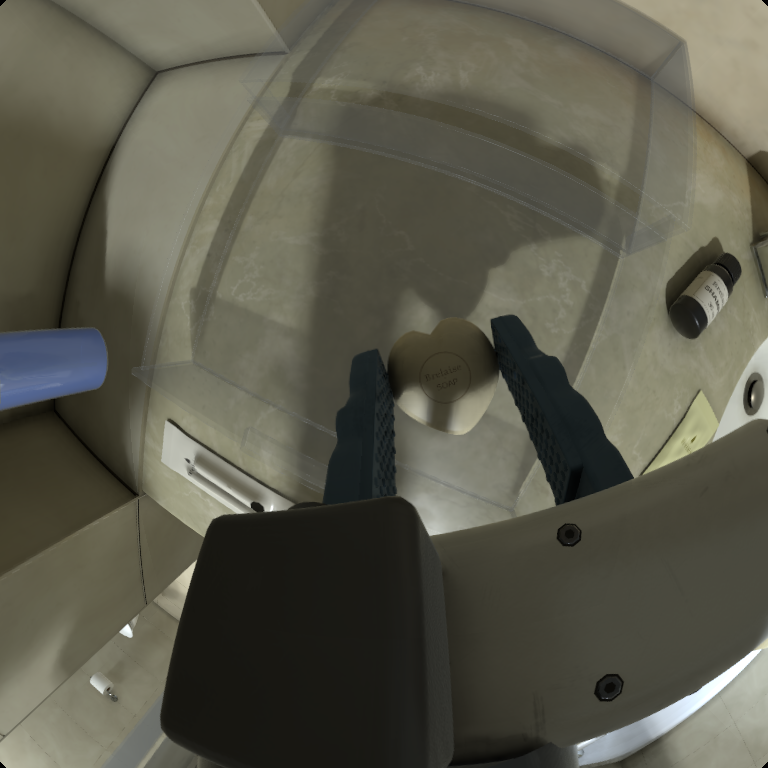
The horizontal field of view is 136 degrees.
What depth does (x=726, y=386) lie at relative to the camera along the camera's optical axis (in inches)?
6.24

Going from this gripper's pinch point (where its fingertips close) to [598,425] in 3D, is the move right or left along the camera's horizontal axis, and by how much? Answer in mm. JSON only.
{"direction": "right", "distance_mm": 51}

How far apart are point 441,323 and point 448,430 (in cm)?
4.4

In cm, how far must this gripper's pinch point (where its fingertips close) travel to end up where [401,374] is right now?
0.9

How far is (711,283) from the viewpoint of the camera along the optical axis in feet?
0.431

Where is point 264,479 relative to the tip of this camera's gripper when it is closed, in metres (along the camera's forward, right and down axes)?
(0.091, -0.092, 0.079)

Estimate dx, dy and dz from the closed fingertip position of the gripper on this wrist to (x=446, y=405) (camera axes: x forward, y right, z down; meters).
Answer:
(-0.007, 0.024, 0.015)

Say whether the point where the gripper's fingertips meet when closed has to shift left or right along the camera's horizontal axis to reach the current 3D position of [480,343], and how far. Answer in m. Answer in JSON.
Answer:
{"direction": "right", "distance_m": 0.037}

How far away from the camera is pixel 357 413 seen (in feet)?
0.327

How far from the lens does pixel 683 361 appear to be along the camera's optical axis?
0.166m

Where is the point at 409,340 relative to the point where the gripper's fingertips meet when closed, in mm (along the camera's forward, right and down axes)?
(-8, 9, -11)

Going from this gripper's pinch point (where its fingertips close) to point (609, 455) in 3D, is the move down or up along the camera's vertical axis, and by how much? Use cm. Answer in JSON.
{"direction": "down", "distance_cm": 2.3}

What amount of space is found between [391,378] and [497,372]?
0.043m

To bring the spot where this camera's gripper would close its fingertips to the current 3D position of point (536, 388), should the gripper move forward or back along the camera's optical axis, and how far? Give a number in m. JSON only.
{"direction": "back", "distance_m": 0.052}

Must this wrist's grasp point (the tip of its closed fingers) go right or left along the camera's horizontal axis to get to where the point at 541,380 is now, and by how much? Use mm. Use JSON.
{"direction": "right", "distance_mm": 44}

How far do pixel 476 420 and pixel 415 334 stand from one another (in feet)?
0.142

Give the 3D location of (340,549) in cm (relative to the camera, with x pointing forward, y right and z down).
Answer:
(3.2, -0.5, 1.8)

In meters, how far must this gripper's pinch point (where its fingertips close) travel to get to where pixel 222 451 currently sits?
0.171

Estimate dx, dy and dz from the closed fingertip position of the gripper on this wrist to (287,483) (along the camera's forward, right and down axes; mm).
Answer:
(89, -73, 80)

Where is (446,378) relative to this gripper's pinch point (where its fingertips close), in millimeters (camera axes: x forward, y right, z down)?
(-8, 24, 4)
